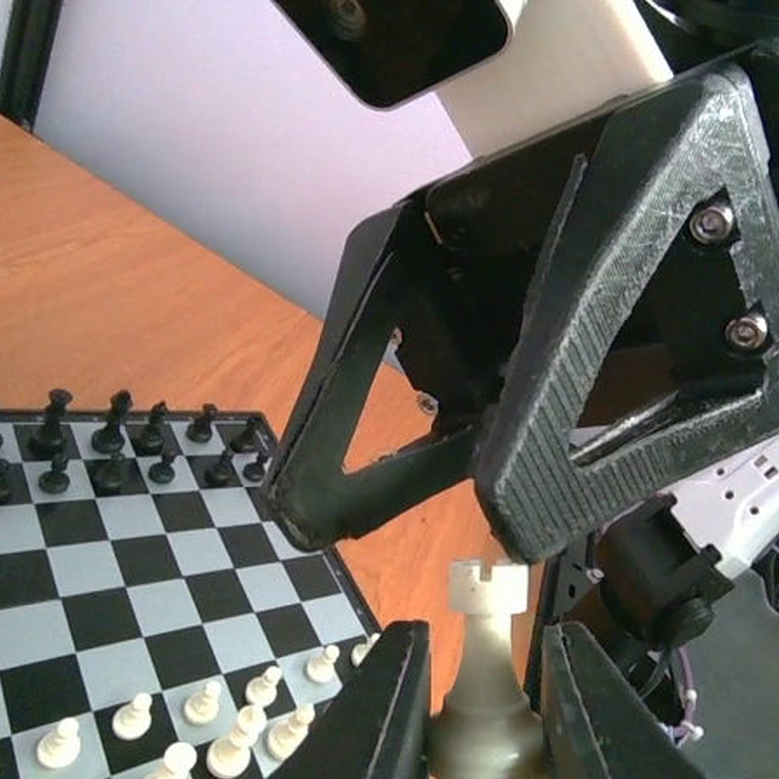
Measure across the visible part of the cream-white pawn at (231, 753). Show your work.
True span ~ 3.8 cm
Edges: (213, 775), (263, 715)
Apparent span = sqrt((263 - 213)**2 + (775 - 715)**2) = 78 px
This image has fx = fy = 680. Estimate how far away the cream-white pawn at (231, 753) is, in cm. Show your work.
Distance from the camera = focal length * true span / apparent span = 680 * 3.8 / 78 = 33.1 cm
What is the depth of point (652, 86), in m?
0.13
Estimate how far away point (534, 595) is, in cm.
56.2
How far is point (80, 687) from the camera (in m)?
0.31
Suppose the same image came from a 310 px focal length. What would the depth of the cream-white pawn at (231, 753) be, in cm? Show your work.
Distance from the camera = focal length * true span / apparent span = 310 * 3.8 / 78 = 15.1 cm
